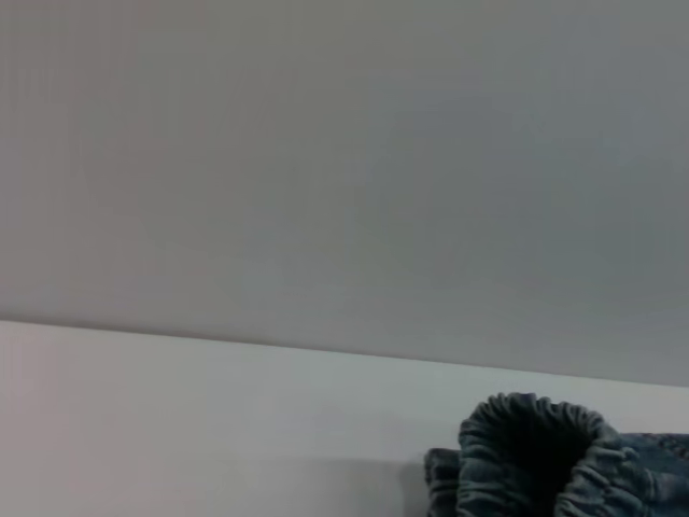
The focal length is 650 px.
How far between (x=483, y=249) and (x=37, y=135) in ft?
0.76

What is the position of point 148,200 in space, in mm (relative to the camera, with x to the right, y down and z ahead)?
(-93, -30, 322)

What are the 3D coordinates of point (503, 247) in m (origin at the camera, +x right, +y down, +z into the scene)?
(0.091, -0.008, 0.362)

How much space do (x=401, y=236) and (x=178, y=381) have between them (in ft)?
0.45

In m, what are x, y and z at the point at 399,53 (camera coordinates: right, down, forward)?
(0.028, -0.094, 0.295)

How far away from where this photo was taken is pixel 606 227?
36.3 centimetres

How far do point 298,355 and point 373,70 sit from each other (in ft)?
0.52

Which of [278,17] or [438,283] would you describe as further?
[438,283]

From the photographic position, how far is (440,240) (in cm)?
35.5

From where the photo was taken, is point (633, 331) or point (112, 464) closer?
point (112, 464)

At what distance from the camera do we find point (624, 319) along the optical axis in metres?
0.40

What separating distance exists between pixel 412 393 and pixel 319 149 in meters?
0.14

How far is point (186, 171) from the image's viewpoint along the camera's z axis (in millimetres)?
316

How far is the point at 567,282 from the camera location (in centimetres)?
38.2

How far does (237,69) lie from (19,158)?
0.11 metres

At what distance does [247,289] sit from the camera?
0.36m

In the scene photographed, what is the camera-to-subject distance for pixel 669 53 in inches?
12.17

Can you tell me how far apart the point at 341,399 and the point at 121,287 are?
13.0cm

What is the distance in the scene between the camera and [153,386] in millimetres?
315

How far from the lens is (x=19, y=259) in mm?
333
